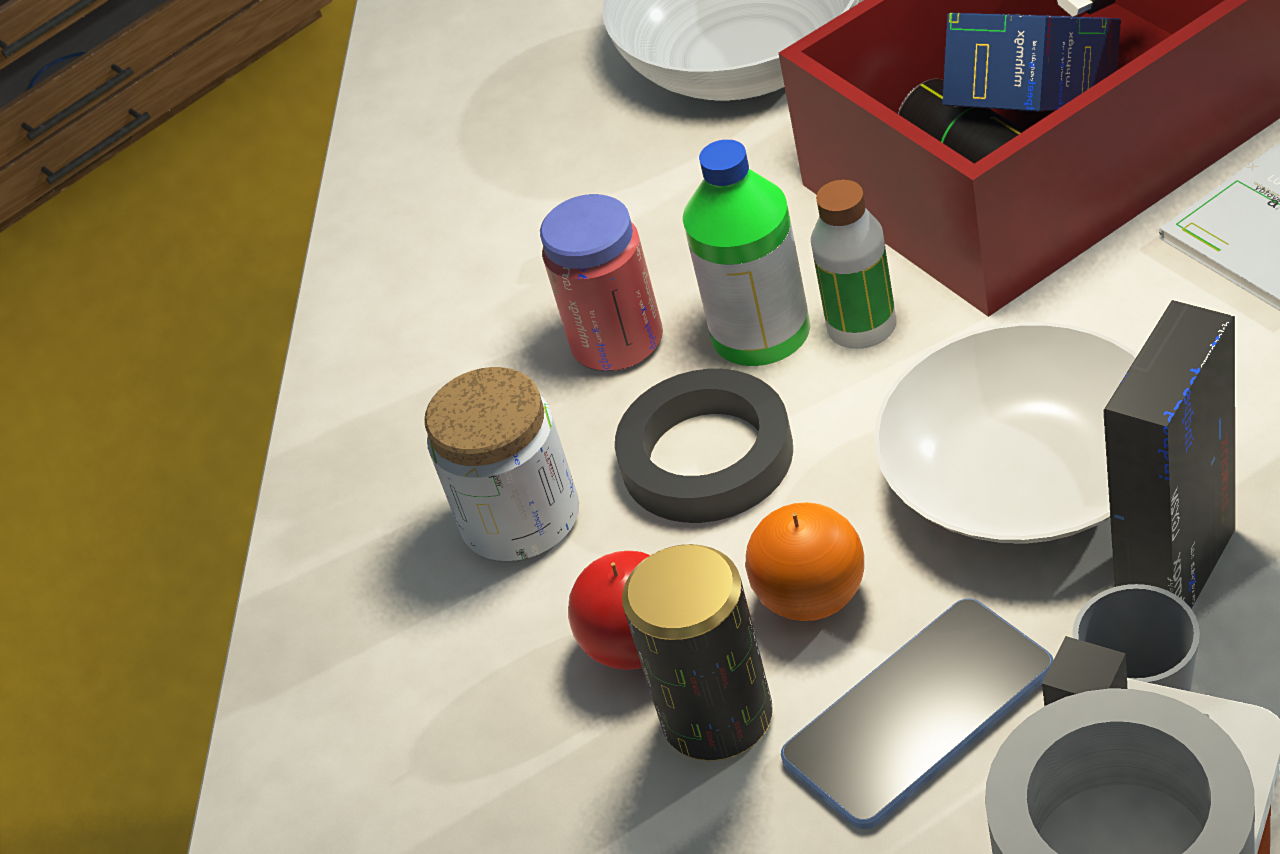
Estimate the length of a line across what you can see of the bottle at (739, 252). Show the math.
True span ≈ 6.7 cm
Opposite edges: (692, 262), (794, 241)
Apparent span = sqrt((794 - 692)^2 + (262 - 241)^2) = 104 px
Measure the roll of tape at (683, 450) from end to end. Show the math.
True span ≈ 11.1 cm
Opposite edges: (620, 466), (789, 424)
Apparent span = sqrt((789 - 620)^2 + (466 - 424)^2) = 174 px
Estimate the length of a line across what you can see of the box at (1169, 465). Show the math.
True span ≈ 16.1 cm
Opposite edges: (1168, 305), (1170, 591)
Apparent span = sqrt((1170 - 1168)^2 + (591 - 305)^2) = 286 px
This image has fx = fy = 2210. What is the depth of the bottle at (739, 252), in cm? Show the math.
Depth = focal length * true span / apparent span = 2210 * 6.7 / 104 = 142.4 cm
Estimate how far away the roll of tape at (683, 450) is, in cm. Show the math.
Depth = focal length * true span / apparent span = 2210 * 11.1 / 174 = 141.0 cm
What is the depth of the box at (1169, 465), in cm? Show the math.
Depth = focal length * true span / apparent span = 2210 * 16.1 / 286 = 124.4 cm
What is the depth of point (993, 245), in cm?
143.2
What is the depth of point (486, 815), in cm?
127.1
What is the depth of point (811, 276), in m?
1.53
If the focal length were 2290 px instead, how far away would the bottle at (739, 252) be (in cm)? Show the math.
Depth = focal length * true span / apparent span = 2290 * 6.7 / 104 = 147.5 cm
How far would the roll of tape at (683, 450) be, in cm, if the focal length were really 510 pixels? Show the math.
Depth = focal length * true span / apparent span = 510 * 11.1 / 174 = 32.5 cm
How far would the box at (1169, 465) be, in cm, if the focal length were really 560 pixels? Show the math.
Depth = focal length * true span / apparent span = 560 * 16.1 / 286 = 31.5 cm
